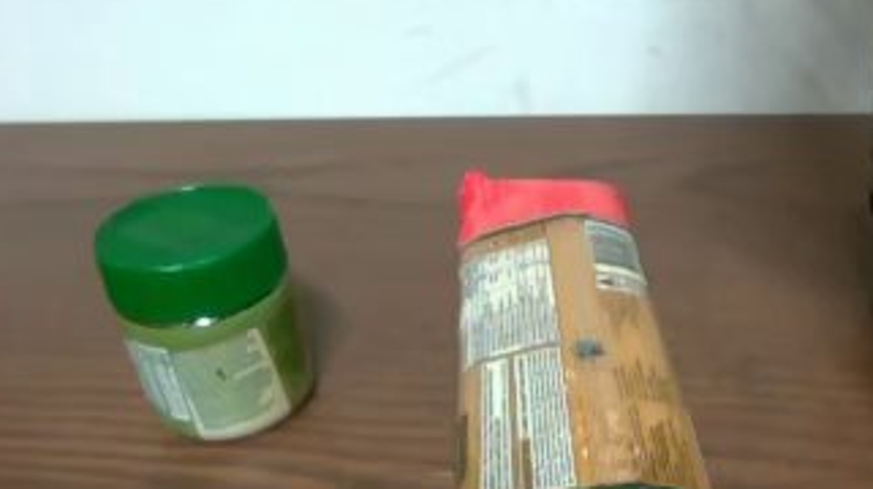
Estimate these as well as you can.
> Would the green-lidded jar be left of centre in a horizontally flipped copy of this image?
no
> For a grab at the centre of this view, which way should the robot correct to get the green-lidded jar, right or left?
left
